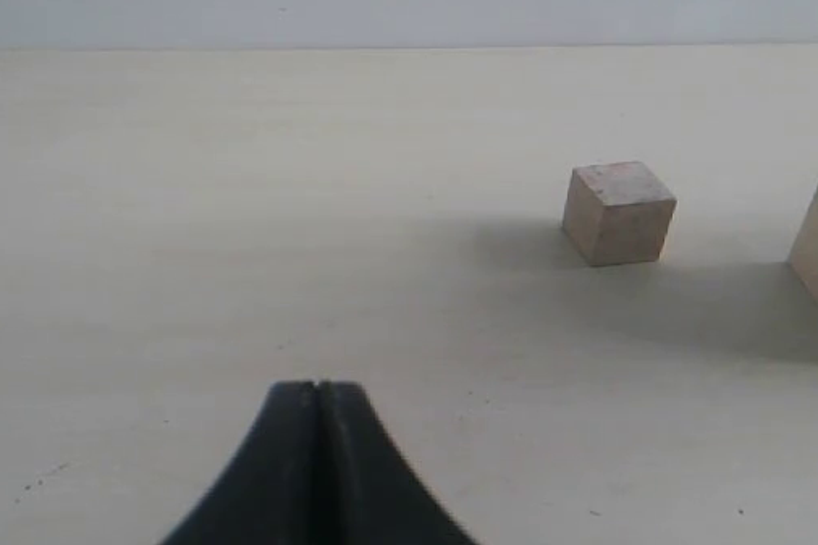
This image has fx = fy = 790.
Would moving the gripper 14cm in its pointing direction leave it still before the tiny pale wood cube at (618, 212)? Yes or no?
yes
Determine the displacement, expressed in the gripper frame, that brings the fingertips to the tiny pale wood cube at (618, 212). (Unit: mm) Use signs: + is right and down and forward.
(+153, +64, +285)
